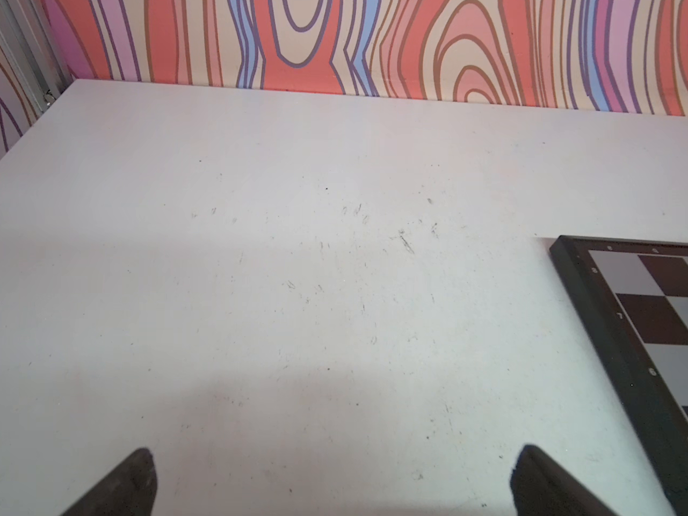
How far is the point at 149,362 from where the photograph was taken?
0.597 ft

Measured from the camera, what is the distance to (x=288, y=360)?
0.190 m

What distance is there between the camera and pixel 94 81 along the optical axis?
0.364 m

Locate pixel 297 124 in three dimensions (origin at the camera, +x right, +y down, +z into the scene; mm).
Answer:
(-45, -119, 345)

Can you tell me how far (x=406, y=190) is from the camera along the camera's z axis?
0.972ft

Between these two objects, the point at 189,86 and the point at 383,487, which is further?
the point at 189,86

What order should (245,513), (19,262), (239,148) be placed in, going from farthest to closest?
1. (239,148)
2. (19,262)
3. (245,513)

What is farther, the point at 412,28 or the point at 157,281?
the point at 412,28

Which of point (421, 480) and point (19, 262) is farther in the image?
point (19, 262)

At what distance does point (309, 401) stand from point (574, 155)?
33.6cm

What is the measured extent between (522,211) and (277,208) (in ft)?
0.627

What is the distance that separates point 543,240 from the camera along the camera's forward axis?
27.2 cm

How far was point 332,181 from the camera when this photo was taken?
0.296 meters

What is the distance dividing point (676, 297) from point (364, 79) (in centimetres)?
34.1

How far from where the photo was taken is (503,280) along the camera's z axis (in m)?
0.242

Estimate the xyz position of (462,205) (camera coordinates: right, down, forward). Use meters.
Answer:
(0.093, -0.038, 0.290)

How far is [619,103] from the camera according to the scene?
1.519ft

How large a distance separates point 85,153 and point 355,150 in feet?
0.744

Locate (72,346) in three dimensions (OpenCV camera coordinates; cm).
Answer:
(-14.3, 4.4, 18.3)

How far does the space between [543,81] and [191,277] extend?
0.446 m

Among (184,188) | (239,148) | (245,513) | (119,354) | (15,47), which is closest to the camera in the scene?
(245,513)

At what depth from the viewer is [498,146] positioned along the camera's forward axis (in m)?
0.354

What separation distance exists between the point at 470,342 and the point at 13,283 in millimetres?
268
